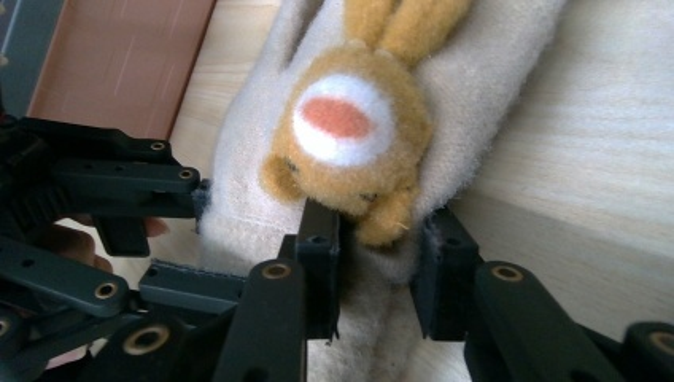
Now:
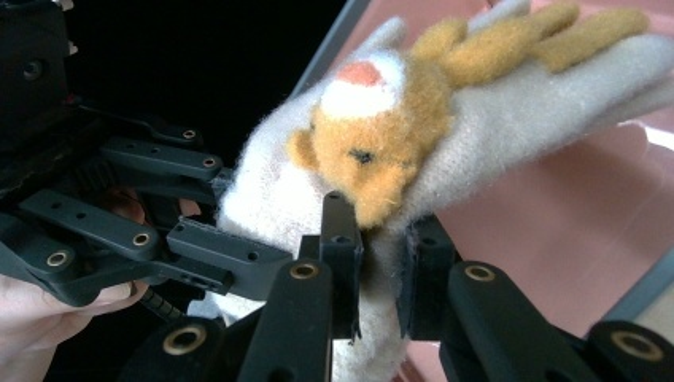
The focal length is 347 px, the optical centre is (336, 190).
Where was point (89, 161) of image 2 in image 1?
moved
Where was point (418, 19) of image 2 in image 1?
out of view
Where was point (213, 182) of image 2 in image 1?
moved
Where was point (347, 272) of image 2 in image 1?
on the gripper
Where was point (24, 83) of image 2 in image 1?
out of view
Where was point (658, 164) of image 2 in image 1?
out of view
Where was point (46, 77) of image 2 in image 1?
out of view
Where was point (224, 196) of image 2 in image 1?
moved
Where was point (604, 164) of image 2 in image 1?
out of view
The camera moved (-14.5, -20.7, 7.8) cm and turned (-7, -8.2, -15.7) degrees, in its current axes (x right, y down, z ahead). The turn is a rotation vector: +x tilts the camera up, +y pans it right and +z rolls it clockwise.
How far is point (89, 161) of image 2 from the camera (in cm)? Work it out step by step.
Same point in image 1: it moved, so can't triangulate
Depth ≈ 13.7 cm
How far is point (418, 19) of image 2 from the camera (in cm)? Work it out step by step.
Same point in image 1: out of view, so can't triangulate
Depth ≈ 22.7 cm
